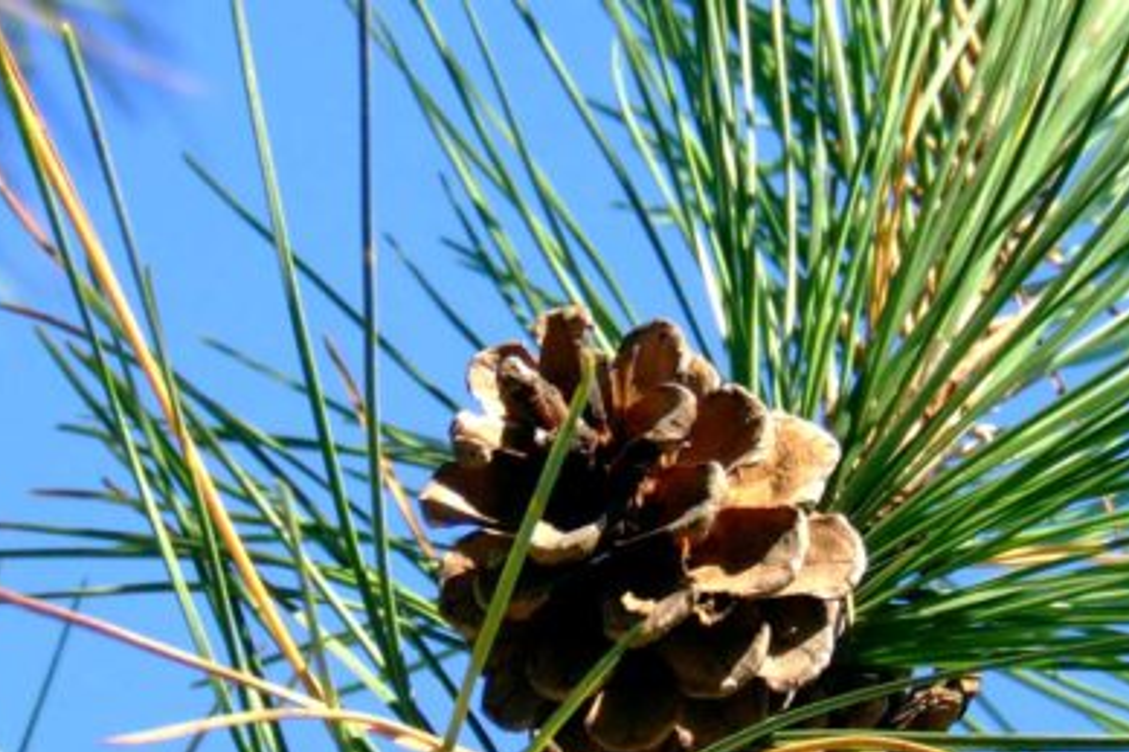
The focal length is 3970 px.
Does the pine cone at (642,541) measure wider than 0.08 m across? Yes or no? No
Checking: how far is the pine cone at (642,541) from my camera right now? About 0.504 m
